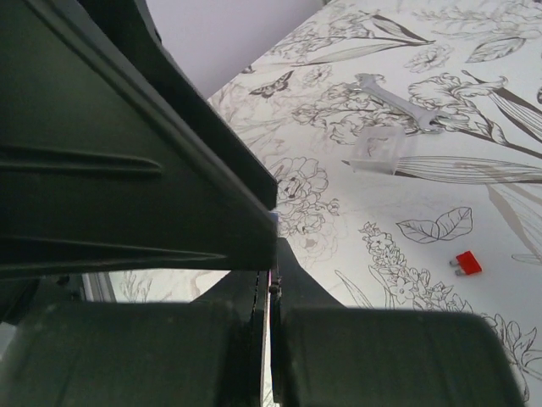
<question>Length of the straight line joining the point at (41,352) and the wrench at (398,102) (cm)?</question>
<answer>47.1 centimeters</answer>
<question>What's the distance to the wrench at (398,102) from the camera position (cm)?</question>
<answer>43.6 centimeters</answer>
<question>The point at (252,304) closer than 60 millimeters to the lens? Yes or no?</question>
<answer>No</answer>
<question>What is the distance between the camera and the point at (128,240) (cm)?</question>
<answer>8.0 centimeters</answer>
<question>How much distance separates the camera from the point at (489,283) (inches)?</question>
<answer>10.2 inches</answer>
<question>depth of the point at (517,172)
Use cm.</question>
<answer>30.7 centimeters</answer>
